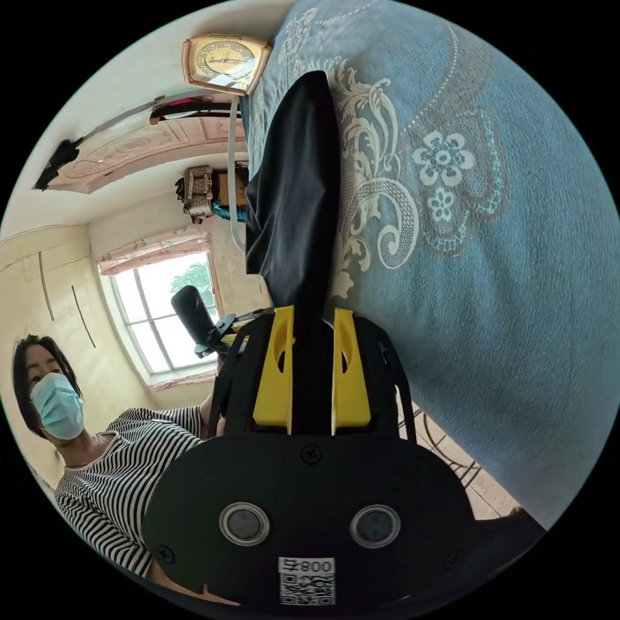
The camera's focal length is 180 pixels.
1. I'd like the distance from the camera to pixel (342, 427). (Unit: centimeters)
Relative to the camera, pixel (342, 427) sits at a depth of 5.9 centimeters.
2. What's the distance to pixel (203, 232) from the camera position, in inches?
The estimated depth of pixel (203, 232) from the camera is 97.0 inches.
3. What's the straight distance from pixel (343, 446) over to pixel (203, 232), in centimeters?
Between pixel (343, 446) and pixel (203, 232), the distance is 332.5 centimeters.
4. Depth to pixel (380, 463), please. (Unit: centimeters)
From the lens, pixel (380, 463) is about 4.1 centimeters away.
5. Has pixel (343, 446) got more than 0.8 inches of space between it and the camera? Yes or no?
yes
